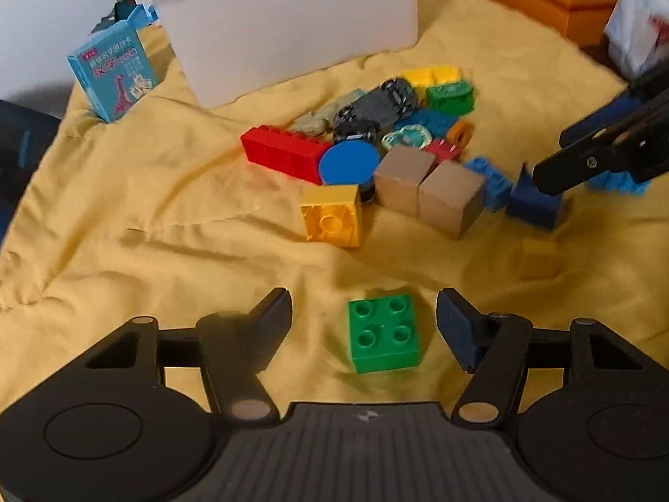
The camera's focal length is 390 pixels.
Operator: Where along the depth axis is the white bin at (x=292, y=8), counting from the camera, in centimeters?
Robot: 30.8 centimeters
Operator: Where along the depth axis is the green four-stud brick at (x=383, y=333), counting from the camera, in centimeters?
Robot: 16.9 centimeters
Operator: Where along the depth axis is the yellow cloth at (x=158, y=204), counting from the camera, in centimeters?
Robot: 26.6 centimeters
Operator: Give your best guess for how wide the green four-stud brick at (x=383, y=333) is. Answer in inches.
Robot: 1.2 inches
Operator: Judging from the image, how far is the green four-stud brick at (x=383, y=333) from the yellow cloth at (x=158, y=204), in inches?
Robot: 7.9 inches
